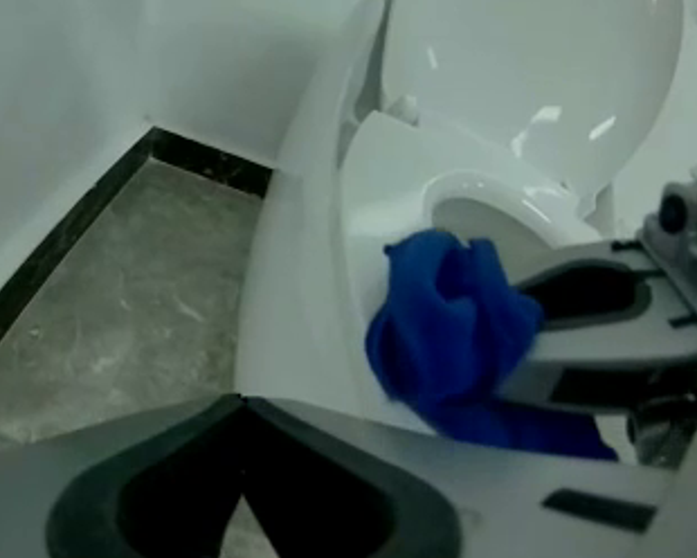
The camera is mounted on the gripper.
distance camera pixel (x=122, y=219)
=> 57.6 cm.
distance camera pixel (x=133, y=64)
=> 49.2 cm.
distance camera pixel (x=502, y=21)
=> 30.6 cm.
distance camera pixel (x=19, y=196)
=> 32.4 cm.
